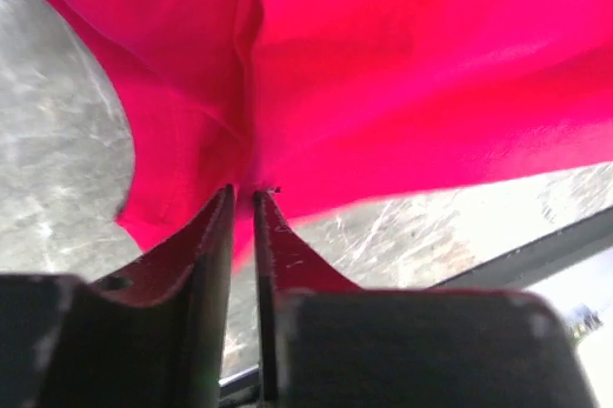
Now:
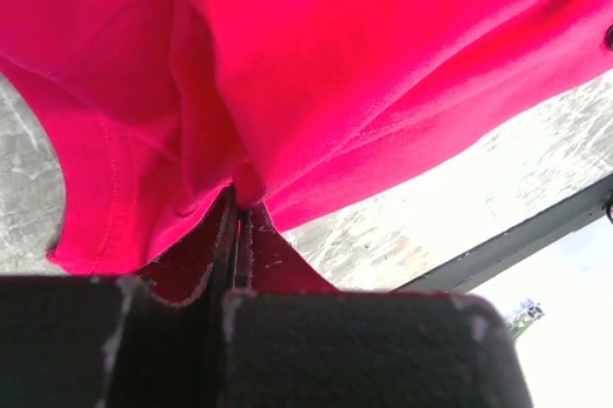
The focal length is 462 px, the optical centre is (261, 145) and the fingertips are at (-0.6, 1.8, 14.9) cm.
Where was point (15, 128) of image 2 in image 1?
[95, 98]
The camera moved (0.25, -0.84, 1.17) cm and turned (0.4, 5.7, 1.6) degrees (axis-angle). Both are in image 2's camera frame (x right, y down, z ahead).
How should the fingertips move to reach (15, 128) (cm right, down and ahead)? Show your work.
Match in image 1: (95, 98)
Lens distortion: small
Without the rotation = (95, 98) rotated by (-0.4, -5.7, -1.6) degrees = (40, 105)
Shift in x = 40 - 15 = 25 px
Pixels from centre = 40 - 261 = -221 px
Depth = (focal length * move right - pixels from centre * move ahead) / shift = (462 * 0.25 - (-221) * 1.17) / 25 = (115.5 - (-258.57)) / 25 = 374.07 / 25 = 15.0 cm
Right of the camera = (x - centre x) * depth / focal length = (15 - 261) * 15.0 / 462 = -8.0 cm
Down from the camera = (y - centre y) * depth / focal length = (128 - 145) * 15.0 / 462 = -0.6 cm
From the fingertips = (right, down, depth) - fingertips = (-8.0, -0.6, 15.0) - (-0.6, 1.8, 14.9) = (-7.4, -2.4, 0.1) cm
Would the fingertips close on that exact spot? no
